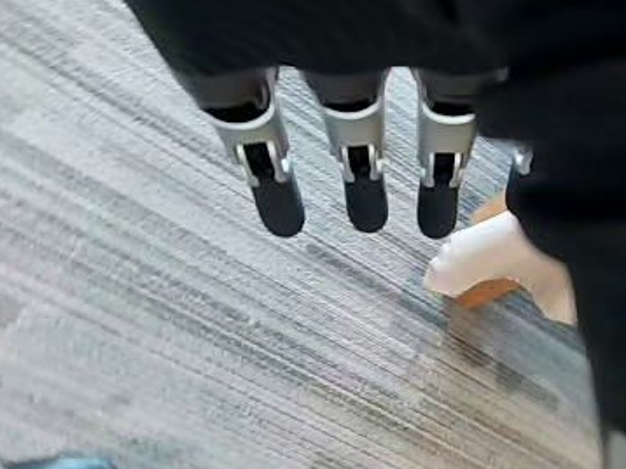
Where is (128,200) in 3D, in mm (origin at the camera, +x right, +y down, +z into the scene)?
(-197, -35, 624)

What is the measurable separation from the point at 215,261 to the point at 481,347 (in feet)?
1.135

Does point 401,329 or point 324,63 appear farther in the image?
point 401,329

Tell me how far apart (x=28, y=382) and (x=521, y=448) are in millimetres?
544

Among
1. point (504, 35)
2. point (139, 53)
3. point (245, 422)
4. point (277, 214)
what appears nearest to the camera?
point (504, 35)

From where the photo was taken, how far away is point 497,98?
0.065 metres

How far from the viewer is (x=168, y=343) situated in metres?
0.578

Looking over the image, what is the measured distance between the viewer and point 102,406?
1.790 feet

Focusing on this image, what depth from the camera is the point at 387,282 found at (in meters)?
0.655

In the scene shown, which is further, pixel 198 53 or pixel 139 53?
pixel 139 53

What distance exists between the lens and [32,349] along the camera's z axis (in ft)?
1.814

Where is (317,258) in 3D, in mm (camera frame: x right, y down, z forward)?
(7, 29, 646)

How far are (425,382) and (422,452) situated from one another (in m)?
0.081

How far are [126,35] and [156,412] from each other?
0.442m

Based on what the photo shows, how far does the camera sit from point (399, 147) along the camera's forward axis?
73.0cm

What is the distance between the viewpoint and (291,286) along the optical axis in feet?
2.056

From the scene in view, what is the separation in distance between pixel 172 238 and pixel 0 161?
18.2 cm

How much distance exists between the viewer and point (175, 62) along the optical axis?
0.323 feet

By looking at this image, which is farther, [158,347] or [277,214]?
[158,347]

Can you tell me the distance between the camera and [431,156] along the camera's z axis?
0.525 feet

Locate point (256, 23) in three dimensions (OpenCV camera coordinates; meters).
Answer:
(-0.008, -0.031, 0.083)

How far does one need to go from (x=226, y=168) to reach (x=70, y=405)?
301 mm

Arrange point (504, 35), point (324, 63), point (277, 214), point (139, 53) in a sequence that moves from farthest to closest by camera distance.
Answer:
point (139, 53), point (277, 214), point (324, 63), point (504, 35)
